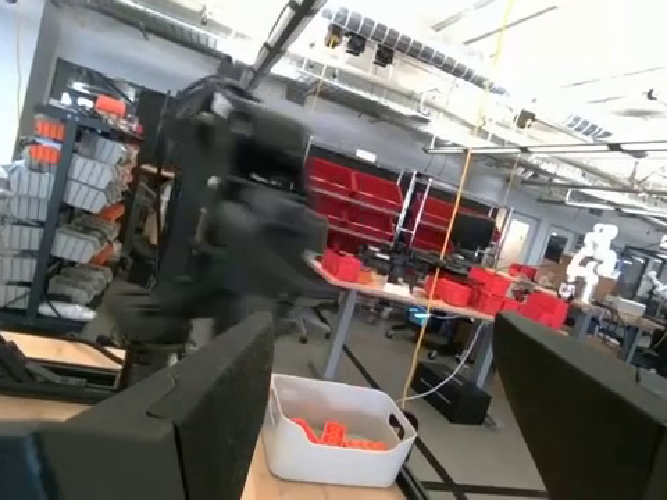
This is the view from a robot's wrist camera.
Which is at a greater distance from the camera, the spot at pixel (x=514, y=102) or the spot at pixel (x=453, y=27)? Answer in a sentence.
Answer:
The spot at pixel (x=514, y=102) lies farther out.
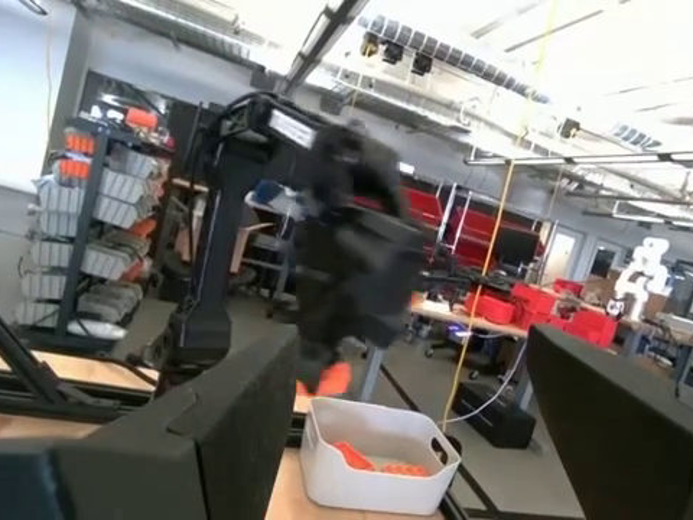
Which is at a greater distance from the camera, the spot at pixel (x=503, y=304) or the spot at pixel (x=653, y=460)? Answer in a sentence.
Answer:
The spot at pixel (x=503, y=304) lies farther out.
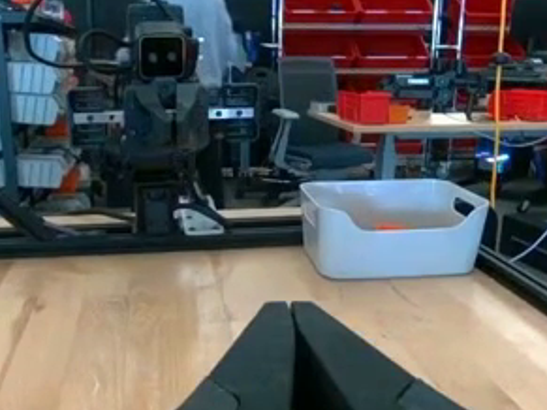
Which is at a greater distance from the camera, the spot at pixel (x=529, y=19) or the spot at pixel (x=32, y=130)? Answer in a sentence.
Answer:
The spot at pixel (x=529, y=19) lies farther out.
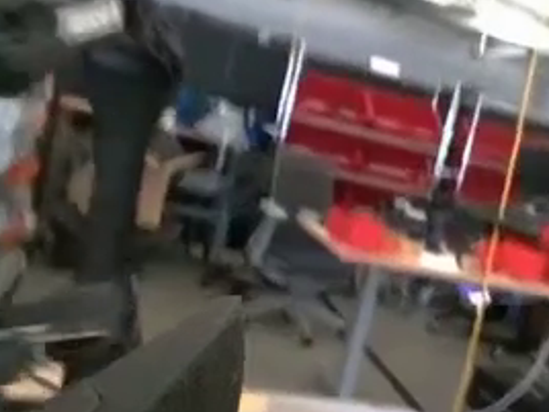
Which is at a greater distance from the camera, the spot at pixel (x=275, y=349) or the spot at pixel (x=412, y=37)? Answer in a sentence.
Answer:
The spot at pixel (x=412, y=37) lies farther out.
